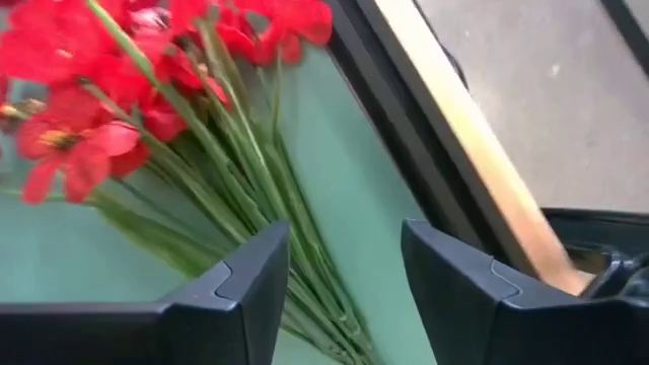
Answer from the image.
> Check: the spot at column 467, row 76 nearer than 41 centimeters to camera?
No
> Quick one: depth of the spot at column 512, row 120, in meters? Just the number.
1.01
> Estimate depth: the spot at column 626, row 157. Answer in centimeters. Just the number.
101
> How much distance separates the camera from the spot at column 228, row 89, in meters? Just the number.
0.12
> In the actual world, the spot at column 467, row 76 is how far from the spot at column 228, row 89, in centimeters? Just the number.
107
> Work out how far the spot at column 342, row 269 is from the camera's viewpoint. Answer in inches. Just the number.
5
